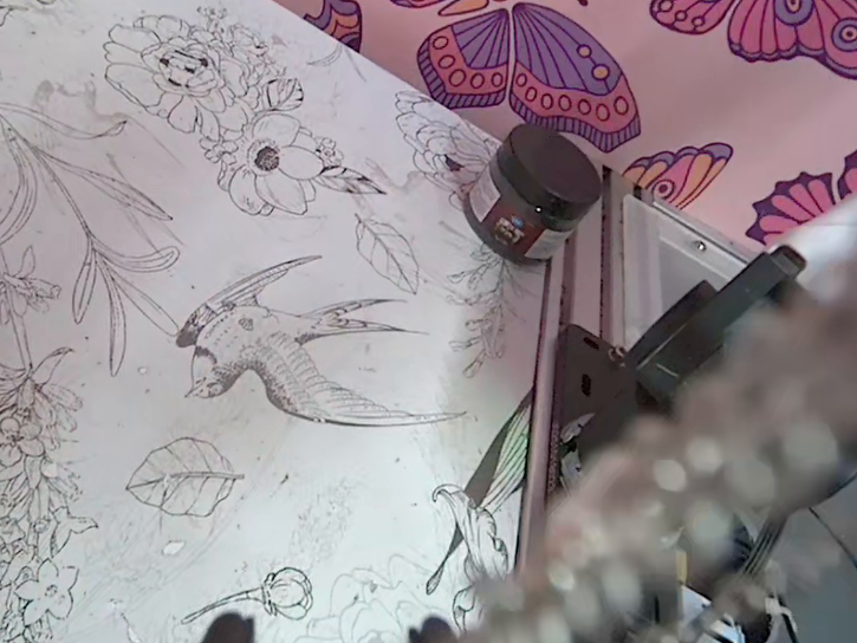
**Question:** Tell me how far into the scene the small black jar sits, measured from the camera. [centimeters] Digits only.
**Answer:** 49

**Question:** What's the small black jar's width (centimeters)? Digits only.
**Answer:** 9

